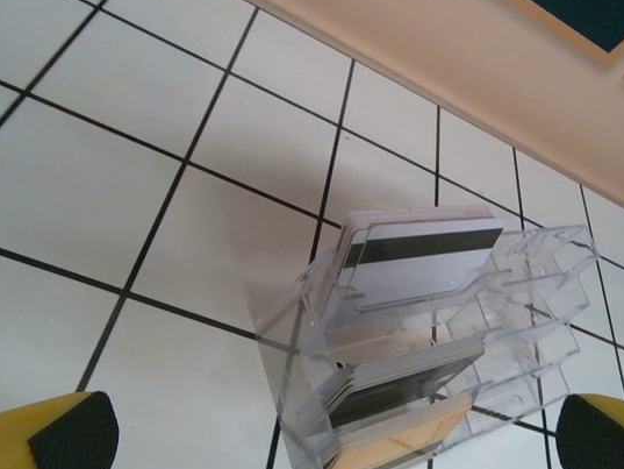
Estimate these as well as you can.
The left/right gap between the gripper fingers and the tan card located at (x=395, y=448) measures 0.031m to the right.
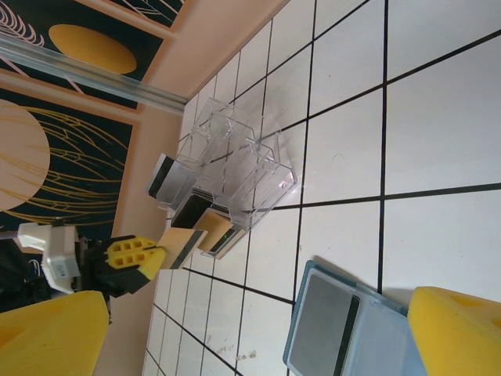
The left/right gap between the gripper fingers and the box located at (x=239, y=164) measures 0.020m to the left.
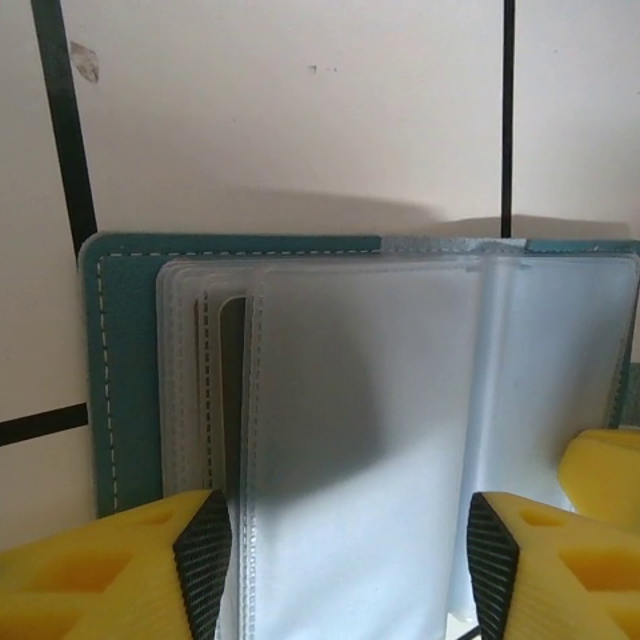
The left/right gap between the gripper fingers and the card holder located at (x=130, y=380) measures 0.038m to the left.
